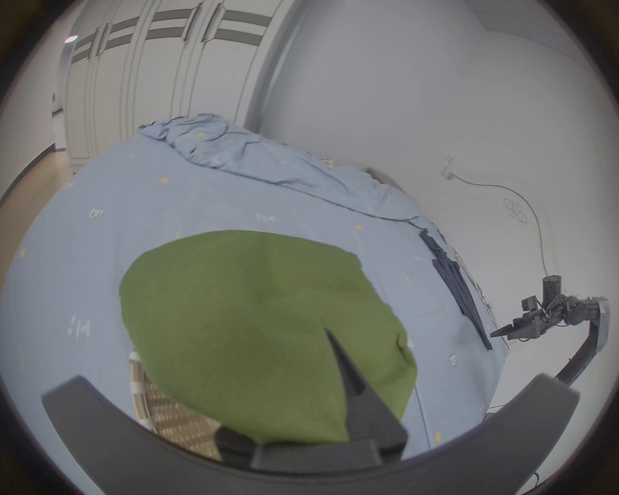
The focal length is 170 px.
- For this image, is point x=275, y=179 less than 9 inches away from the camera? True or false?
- false
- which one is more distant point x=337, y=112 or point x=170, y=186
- point x=337, y=112
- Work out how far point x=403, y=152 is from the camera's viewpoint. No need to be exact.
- ~59 inches
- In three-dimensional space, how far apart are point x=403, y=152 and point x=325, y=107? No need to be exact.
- ~38 inches
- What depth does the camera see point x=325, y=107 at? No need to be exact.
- ~45 inches
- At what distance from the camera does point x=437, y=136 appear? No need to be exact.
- ~47 inches
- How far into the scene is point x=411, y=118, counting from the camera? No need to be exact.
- ~48 inches
